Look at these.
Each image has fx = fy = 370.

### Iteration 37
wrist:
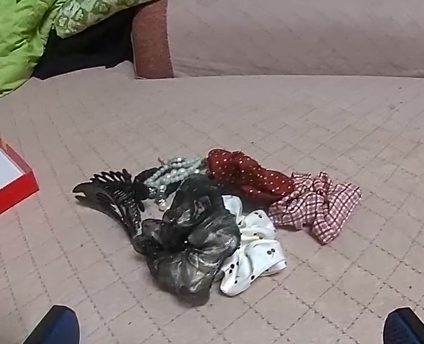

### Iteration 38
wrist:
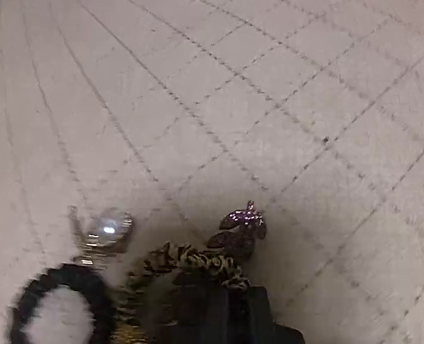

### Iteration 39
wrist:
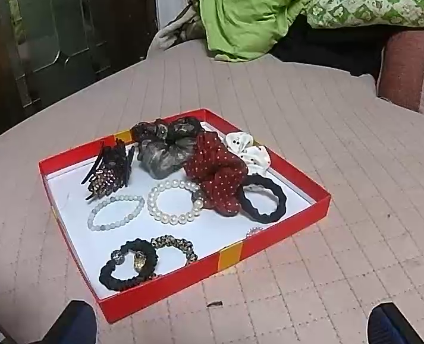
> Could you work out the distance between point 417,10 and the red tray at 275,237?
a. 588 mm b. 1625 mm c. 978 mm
a
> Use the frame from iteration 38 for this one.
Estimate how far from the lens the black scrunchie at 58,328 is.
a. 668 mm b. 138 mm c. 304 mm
b
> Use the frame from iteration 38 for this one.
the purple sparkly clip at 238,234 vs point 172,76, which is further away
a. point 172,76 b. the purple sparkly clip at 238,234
a
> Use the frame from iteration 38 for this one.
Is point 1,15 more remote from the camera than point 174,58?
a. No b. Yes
b
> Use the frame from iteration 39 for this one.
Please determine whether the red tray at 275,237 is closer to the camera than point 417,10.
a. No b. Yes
b
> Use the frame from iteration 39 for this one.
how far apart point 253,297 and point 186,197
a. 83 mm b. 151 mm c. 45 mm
b
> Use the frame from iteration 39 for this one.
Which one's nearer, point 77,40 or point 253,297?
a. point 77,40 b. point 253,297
b
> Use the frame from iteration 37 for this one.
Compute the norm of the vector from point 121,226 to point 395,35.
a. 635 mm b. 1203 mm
a
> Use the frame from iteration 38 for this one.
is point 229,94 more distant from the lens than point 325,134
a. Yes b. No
a
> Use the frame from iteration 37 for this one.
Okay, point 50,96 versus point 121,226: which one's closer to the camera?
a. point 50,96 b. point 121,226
b
